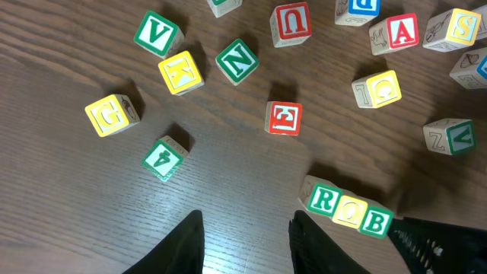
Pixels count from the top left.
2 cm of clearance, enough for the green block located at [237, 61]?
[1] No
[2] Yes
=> 1
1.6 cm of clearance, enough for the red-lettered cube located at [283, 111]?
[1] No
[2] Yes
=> 1
